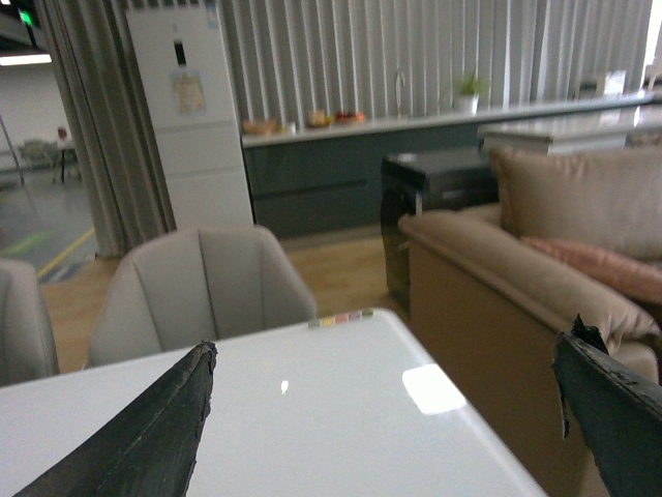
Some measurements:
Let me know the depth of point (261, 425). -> Somewhere near 59.7 centimetres.
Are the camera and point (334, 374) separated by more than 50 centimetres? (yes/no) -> yes
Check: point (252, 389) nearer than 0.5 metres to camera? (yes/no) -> no
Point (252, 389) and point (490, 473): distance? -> I get 37.1 centimetres.
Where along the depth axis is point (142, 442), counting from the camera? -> That's 6.9 centimetres.
